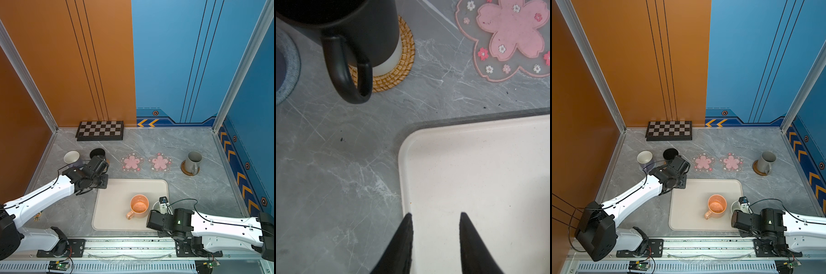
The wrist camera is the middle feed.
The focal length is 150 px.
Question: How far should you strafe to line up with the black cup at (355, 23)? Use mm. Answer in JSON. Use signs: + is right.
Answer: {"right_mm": -52}

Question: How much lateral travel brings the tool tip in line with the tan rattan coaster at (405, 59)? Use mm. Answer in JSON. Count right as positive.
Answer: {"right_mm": -37}

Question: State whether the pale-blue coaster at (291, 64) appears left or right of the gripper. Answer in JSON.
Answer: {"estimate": "left"}

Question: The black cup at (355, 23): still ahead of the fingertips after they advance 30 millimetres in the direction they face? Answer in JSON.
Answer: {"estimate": true}

